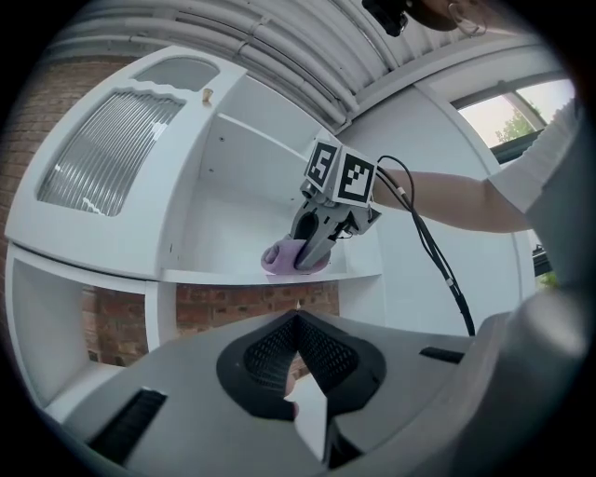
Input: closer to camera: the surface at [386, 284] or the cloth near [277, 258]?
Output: cloth near [277, 258]
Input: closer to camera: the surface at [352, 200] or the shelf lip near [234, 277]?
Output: surface at [352, 200]
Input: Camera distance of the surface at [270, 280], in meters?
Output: 0.219
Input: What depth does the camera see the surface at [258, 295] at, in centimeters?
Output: 50.9
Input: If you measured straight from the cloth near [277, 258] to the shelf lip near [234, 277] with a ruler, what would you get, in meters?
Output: 0.068
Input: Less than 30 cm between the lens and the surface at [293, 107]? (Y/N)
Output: N
